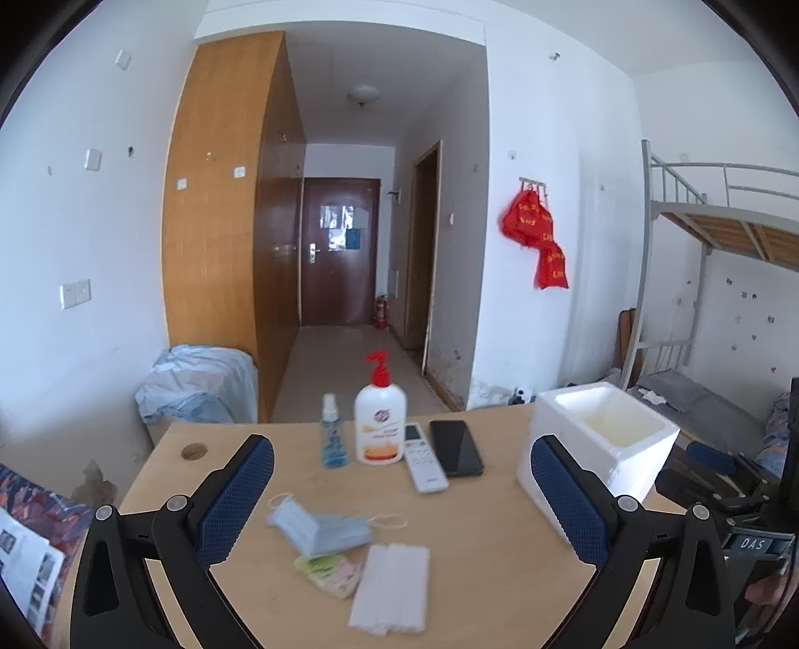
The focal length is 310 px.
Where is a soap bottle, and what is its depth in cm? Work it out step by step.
Location: (381, 404)
Endpoints: (354, 407), (406, 407)
Apparent size = 406 - 354 = 52 px
True size ~ 8.1 cm
Distance = focal length * true size / apparent size = 310 * 8.1 / 52 = 48.3 cm
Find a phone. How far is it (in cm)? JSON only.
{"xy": [453, 442], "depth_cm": 54.7}
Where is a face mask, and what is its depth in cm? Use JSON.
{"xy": [317, 535], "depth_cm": 28.9}
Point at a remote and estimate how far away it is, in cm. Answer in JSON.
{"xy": [428, 476], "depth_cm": 44.9}
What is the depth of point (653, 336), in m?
1.89
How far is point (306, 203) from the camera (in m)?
3.59
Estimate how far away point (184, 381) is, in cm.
118.4
